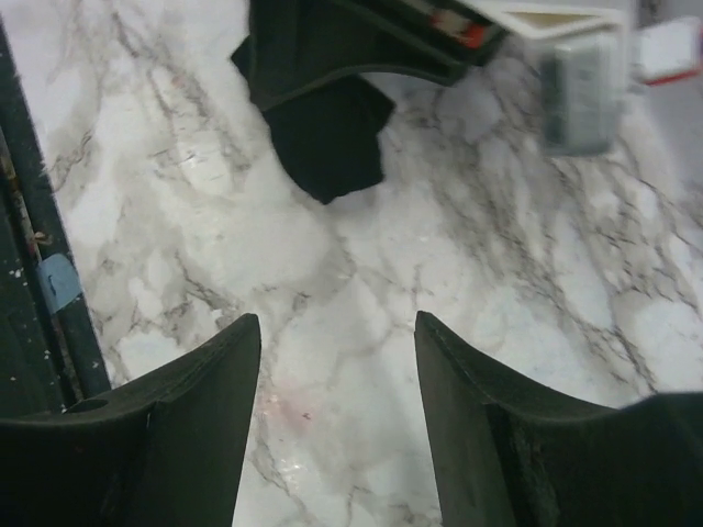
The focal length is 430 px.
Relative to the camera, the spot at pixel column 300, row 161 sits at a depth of 9 inches.
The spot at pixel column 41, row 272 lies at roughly 10 inches from the camera.
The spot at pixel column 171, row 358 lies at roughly 10 inches from the camera.
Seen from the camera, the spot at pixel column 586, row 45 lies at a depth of 5 inches.
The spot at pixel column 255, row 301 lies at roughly 10 inches from the camera.
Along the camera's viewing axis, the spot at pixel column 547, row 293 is 10 inches out.
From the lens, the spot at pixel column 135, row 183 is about 10 inches away.
